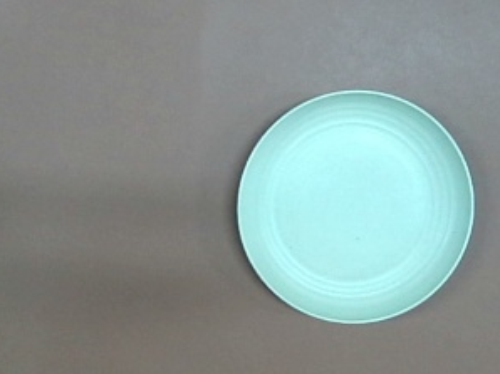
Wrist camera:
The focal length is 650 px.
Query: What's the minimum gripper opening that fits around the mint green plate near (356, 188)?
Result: 8.8 inches.
